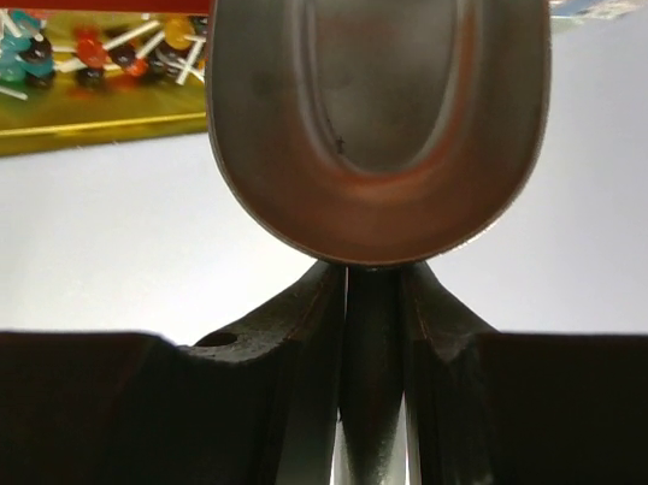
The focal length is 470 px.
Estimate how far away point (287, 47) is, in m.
0.121
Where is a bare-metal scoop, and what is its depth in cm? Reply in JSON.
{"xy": [380, 57], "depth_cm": 12.4}
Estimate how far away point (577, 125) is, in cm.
55.2
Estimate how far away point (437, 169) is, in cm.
12.3
